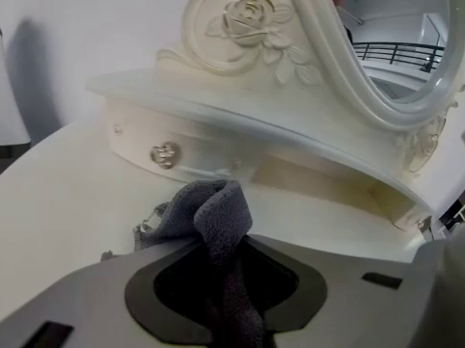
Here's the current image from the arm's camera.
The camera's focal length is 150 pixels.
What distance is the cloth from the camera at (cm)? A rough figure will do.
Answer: 9
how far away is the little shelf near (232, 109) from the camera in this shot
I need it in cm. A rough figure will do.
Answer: 10
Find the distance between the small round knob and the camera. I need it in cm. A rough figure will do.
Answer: 12
